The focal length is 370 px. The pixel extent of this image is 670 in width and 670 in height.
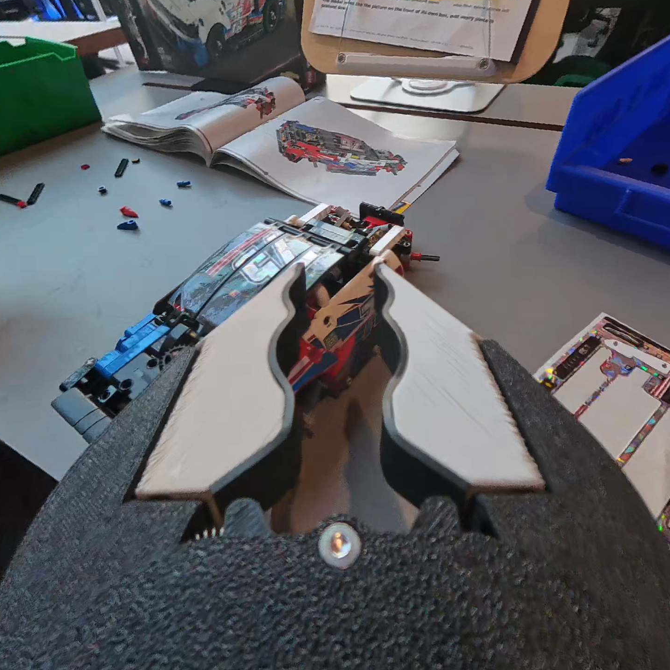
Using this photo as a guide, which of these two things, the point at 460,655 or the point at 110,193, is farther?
the point at 110,193

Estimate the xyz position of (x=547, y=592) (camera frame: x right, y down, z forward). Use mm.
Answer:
(27, 32, 49)

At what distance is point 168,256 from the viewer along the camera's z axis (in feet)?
1.175

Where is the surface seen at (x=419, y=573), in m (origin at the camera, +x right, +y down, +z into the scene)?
(0.011, 0.031, 0.051)

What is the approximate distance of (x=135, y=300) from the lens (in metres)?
0.324

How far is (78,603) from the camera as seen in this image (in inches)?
2.08

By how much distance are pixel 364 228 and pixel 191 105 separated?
494mm

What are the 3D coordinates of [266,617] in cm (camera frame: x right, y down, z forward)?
(-0.8, 3.3, 4.8)

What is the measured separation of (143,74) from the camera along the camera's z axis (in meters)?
0.781

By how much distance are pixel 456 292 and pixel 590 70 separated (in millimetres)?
2033

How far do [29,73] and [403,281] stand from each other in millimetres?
700

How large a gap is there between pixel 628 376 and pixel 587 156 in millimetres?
239

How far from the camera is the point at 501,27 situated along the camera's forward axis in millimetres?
419

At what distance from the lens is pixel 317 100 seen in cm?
51.0

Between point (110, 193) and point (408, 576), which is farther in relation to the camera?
point (110, 193)

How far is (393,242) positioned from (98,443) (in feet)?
0.780

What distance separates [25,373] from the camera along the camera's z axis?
28.3 cm

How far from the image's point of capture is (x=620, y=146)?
0.394 m

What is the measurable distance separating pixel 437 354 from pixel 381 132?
0.483 meters

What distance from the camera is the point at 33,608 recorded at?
5.3 centimetres
